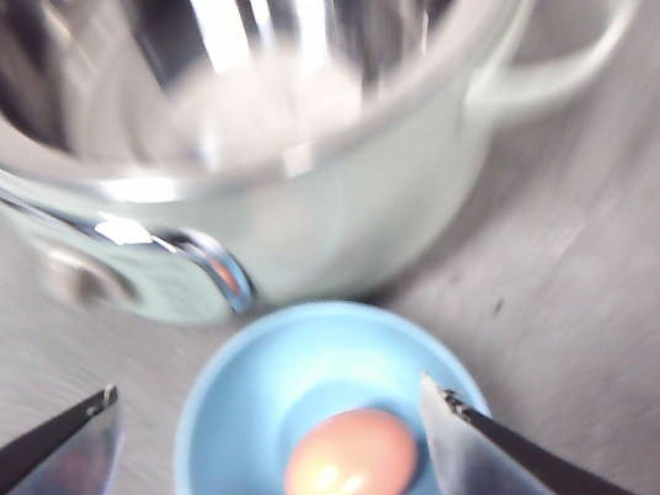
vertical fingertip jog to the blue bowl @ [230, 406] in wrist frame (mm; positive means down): 60
